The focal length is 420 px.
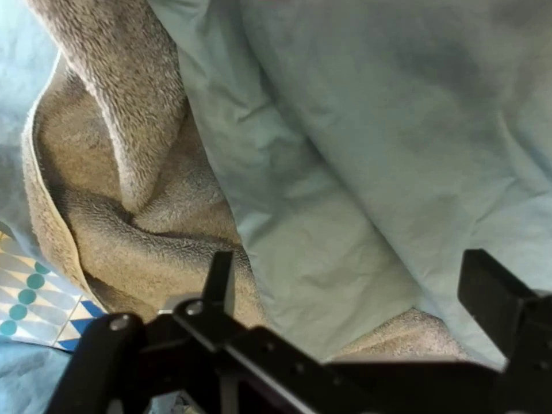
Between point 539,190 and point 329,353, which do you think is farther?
point 329,353

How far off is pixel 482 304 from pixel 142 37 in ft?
0.66

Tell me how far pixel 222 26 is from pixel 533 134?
0.21m

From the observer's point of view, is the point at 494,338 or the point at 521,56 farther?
the point at 521,56

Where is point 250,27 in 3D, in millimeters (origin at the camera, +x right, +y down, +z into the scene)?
(-14, -100, 235)

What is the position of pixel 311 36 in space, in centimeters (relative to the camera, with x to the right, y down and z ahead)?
(2.1, -9.9, 24.5)

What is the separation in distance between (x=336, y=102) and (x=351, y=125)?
0.061 ft

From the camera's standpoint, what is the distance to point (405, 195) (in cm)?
32.0

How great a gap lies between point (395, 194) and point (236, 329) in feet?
0.79

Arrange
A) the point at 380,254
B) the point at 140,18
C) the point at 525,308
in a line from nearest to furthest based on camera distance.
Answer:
the point at 525,308
the point at 140,18
the point at 380,254

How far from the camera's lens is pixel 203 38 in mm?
234

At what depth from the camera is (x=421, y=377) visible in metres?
0.09

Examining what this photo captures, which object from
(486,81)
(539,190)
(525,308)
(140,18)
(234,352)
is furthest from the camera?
(539,190)

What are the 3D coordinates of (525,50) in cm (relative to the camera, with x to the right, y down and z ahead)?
(14.2, -8.9, 24.3)

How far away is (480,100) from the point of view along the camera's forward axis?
10.59 inches

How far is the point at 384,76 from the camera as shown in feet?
0.83

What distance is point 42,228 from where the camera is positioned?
11.74 inches

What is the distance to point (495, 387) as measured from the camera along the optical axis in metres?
0.08

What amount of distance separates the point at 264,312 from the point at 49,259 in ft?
0.59

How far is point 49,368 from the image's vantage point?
1.487 ft

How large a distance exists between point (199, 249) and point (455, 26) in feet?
0.75

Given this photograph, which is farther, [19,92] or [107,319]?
[19,92]

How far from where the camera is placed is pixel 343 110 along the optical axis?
0.27 m
